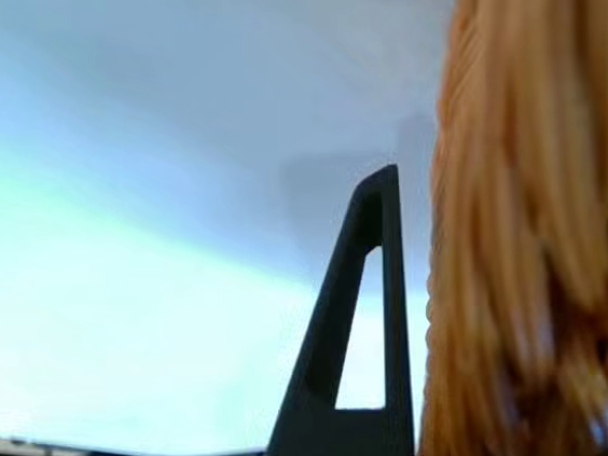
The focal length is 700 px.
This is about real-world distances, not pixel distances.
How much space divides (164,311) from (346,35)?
105mm

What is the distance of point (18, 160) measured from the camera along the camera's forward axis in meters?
0.160

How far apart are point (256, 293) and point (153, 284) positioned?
0.096 feet

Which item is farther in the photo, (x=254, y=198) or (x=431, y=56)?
(x=254, y=198)

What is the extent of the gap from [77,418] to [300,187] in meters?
0.133

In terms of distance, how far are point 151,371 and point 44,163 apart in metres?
0.096

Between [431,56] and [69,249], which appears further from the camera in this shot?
[69,249]

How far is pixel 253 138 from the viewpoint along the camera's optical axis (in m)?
0.162

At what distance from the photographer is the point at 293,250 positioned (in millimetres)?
195

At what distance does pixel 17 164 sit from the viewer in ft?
0.527

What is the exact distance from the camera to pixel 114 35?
0.452 feet

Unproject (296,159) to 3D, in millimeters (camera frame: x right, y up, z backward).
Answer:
(-1, 17, -169)

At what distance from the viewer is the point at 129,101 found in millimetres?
151

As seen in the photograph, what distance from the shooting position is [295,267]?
0.662 ft

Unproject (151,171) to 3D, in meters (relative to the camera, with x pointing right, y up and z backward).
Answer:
(-0.035, 0.013, -0.167)

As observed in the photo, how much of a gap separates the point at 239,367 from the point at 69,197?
0.314ft

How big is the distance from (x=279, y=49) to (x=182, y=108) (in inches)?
1.00

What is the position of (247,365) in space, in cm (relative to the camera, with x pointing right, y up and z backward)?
(-1.8, -4.7, -24.1)

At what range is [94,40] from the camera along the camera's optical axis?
0.454ft

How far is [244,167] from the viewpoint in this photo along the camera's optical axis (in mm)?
169
